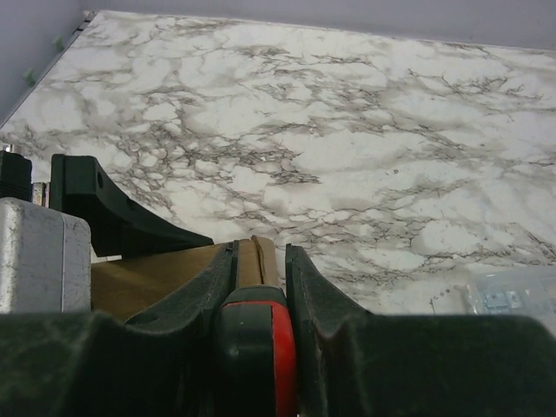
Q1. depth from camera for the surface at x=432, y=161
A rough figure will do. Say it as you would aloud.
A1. Forty-seven centimetres

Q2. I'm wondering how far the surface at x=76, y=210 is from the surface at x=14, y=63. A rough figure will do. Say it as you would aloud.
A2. Sixty-eight centimetres

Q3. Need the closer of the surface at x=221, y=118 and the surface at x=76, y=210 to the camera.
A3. The surface at x=76, y=210

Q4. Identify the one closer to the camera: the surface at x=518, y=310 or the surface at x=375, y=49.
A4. The surface at x=518, y=310

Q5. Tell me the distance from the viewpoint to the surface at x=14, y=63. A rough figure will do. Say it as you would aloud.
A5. Sixty-three centimetres

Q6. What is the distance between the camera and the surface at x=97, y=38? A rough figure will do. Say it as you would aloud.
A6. Sixty-seven centimetres

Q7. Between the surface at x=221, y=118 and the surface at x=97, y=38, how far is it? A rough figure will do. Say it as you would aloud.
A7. Thirty-six centimetres

